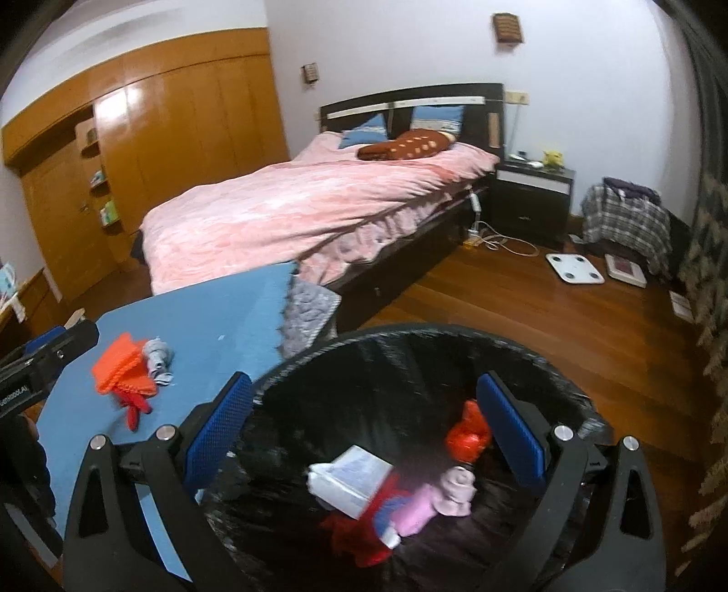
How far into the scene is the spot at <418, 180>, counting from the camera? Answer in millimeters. 1108 millimeters
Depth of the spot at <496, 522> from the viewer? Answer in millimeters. 191 millimeters
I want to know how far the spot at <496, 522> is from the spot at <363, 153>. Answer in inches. 69.8 inches
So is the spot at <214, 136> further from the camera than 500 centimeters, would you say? no
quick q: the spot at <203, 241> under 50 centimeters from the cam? no
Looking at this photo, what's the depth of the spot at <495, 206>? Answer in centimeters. 155.0 centimeters
